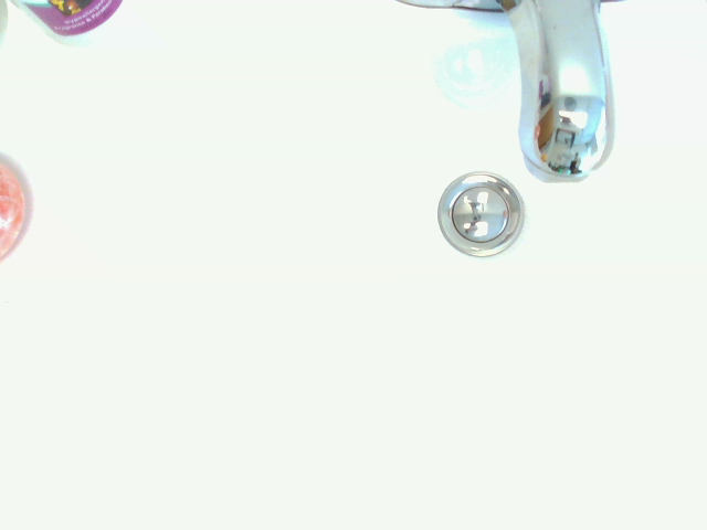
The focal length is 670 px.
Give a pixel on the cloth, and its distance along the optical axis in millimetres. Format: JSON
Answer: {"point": null, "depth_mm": null}
